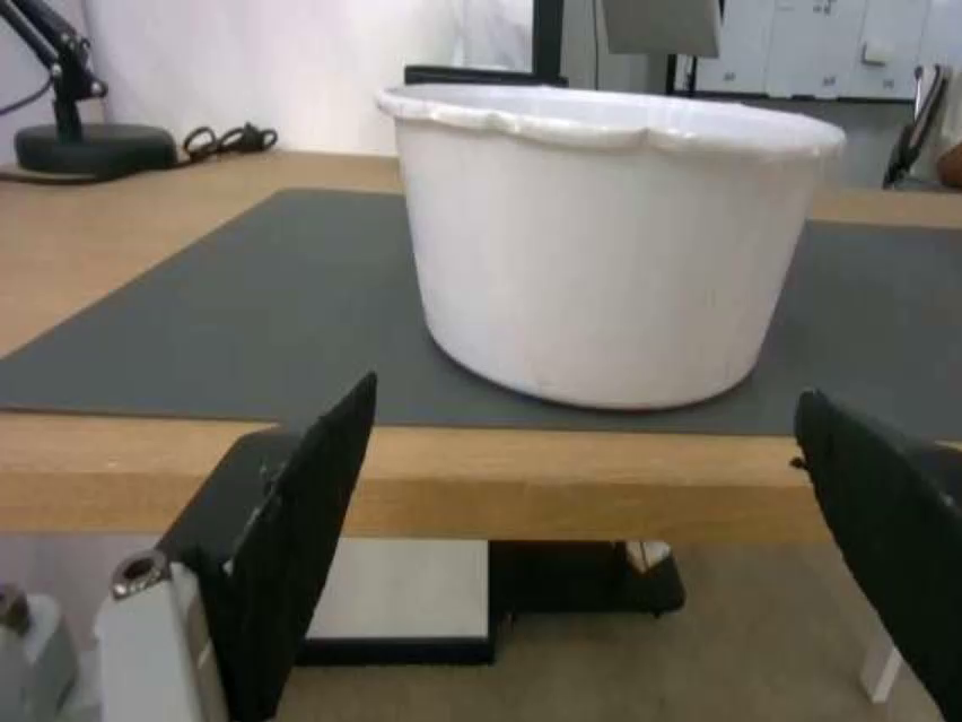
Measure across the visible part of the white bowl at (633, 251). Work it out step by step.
True size ≈ 17.2 cm
Opposite edges: (412, 235), (788, 263)
Size in pixels = √((788 - 412)² + (263 - 235)²) = 377 px
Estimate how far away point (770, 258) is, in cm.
23.5
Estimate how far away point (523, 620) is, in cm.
124.5
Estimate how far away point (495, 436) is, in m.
0.23
